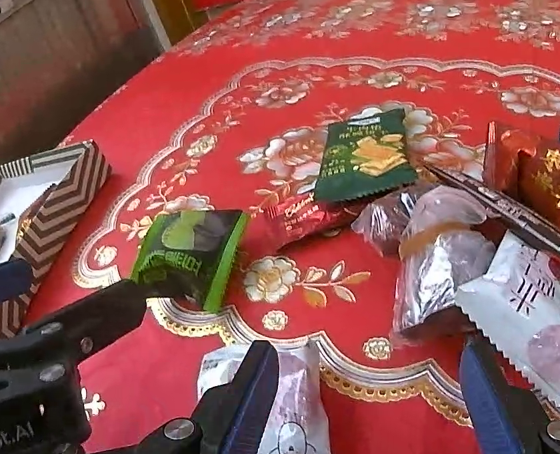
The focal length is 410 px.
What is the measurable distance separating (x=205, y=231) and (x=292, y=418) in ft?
0.357

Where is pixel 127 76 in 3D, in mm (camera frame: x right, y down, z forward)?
(-323, -304, 765)

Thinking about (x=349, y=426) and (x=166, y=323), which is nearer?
(x=349, y=426)

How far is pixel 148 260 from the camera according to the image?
20.5cm

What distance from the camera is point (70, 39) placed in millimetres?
633

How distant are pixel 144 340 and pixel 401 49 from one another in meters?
0.316

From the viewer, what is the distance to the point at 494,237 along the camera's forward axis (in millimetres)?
147

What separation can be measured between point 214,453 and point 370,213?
0.421 feet

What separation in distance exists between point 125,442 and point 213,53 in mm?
444

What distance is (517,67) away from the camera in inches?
10.76

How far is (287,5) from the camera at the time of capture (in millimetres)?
548

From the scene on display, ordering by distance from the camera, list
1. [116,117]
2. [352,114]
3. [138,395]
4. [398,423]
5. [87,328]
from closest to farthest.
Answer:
[87,328] → [398,423] → [138,395] → [352,114] → [116,117]

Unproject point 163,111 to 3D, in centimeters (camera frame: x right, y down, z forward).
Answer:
(-12.4, -11.9, 40.4)

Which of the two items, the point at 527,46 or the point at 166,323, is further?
the point at 527,46

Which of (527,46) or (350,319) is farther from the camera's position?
(527,46)

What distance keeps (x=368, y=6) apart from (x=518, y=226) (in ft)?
1.367

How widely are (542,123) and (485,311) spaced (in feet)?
0.616

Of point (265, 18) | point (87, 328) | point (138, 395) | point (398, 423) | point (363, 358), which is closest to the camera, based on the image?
point (87, 328)

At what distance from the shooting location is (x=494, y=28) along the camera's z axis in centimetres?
33.1

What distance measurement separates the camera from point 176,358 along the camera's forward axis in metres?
0.195

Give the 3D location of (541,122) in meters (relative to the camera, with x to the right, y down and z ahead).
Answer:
(0.166, -0.072, 0.222)

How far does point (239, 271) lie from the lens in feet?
0.720

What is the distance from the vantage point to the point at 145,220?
0.280 metres
